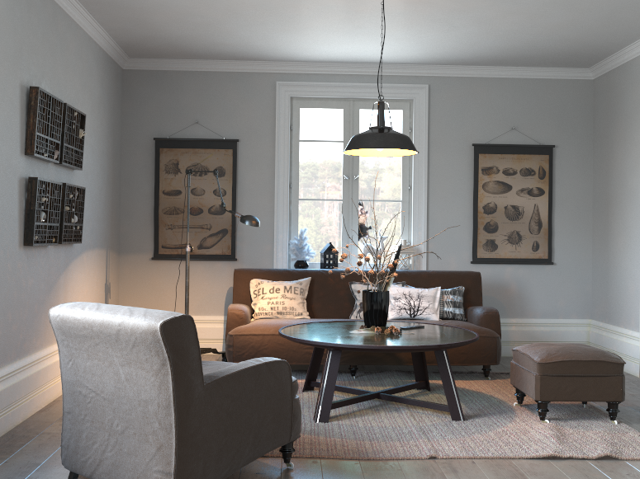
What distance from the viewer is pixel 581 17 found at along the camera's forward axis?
534cm

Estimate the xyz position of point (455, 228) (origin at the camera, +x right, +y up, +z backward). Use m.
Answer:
(1.28, 0.10, -6.94)

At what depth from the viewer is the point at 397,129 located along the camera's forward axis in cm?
696

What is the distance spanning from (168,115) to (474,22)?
2.94 metres

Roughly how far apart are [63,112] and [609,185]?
4686 mm

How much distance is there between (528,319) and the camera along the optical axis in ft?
22.8

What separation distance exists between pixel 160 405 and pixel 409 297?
11.2ft

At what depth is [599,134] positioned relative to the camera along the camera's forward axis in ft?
22.4

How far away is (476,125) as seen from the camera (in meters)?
6.95

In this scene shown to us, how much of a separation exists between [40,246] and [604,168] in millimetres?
4918

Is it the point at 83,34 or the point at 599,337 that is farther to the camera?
the point at 599,337

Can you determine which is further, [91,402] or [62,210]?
[62,210]

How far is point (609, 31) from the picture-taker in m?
5.69

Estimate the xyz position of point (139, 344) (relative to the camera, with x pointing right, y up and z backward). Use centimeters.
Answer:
(-71, -41, -289)

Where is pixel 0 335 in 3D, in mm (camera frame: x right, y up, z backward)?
(-1765, -529, -4054)

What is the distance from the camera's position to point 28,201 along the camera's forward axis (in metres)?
4.37

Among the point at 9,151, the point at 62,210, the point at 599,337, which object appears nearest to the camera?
the point at 9,151

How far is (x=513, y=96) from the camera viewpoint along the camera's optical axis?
6.96m

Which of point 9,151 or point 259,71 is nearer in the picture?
point 9,151

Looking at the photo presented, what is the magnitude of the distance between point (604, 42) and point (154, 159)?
4063mm

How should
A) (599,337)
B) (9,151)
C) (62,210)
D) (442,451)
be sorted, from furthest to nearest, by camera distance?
(599,337)
(62,210)
(9,151)
(442,451)

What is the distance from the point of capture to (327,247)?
6745mm

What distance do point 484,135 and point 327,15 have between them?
2.29m
